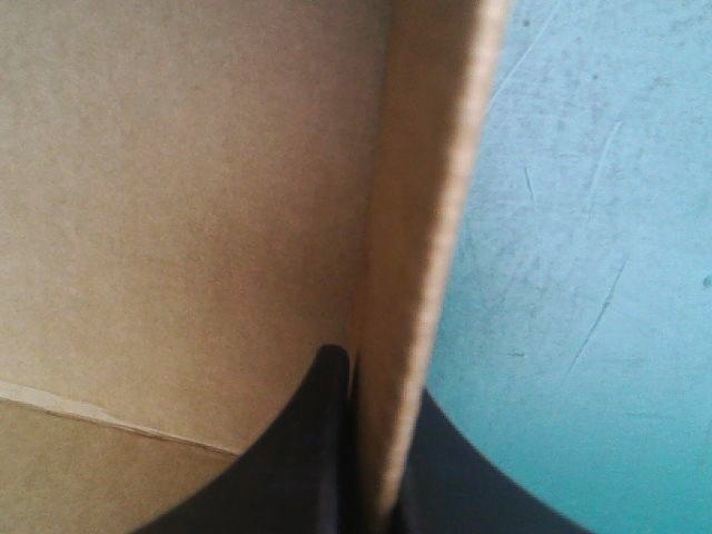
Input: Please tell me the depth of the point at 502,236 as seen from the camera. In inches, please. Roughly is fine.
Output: It's about 8 inches away.
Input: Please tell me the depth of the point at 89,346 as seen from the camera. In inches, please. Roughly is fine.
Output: It's about 8 inches away.
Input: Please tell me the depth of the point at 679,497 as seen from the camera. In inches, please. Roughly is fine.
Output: It's about 8 inches away.
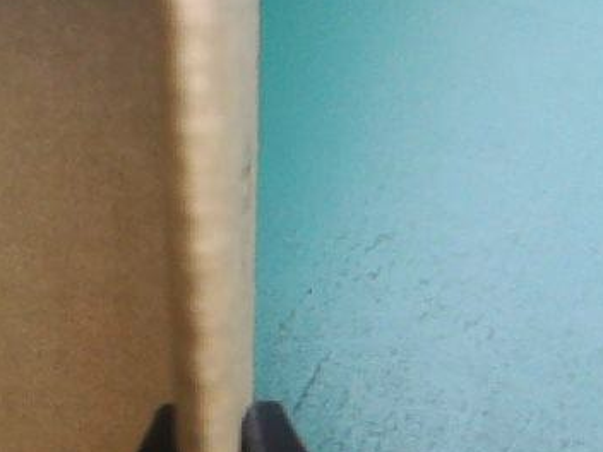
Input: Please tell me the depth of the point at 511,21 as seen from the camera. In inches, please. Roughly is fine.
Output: It's about 19 inches away.
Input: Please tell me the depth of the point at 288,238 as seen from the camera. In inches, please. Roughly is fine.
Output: It's about 17 inches away.
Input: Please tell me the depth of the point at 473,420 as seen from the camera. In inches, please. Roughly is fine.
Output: It's about 15 inches away.
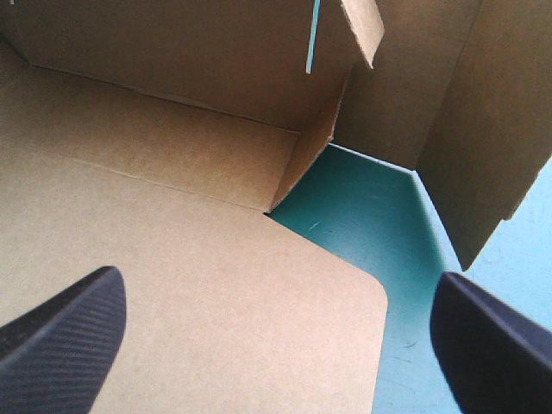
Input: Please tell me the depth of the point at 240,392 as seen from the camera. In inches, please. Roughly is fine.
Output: It's about 9 inches away.
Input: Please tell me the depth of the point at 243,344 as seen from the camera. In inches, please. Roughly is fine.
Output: It's about 10 inches away.
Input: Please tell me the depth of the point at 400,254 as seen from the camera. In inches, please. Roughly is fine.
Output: It's about 12 inches away.
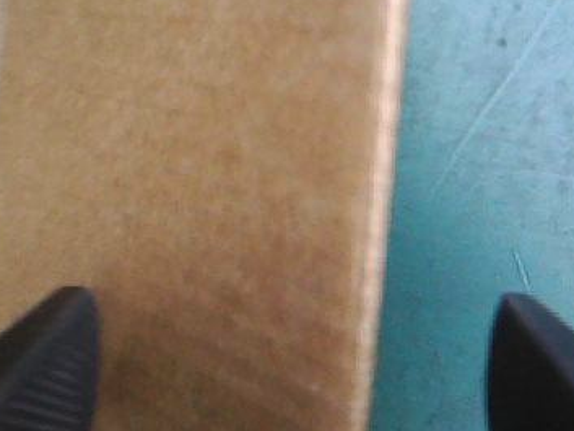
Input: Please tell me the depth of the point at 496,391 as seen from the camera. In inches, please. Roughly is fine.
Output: It's about 5 inches away.
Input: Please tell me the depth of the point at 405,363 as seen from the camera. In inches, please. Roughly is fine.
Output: It's about 8 inches away.
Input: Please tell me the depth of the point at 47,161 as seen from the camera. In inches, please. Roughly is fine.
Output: It's about 6 inches away.
